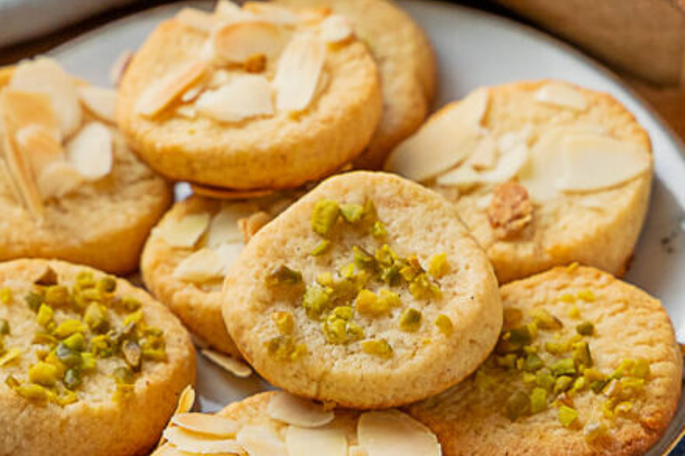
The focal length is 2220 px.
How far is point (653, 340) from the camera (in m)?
0.446
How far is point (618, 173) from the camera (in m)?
0.475
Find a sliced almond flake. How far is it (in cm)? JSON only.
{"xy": [441, 139], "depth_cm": 48.4}
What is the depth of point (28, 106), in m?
0.489
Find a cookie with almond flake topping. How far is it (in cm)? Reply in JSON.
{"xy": [249, 97], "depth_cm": 47.8}
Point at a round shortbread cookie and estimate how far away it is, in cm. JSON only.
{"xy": [49, 368], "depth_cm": 43.7}
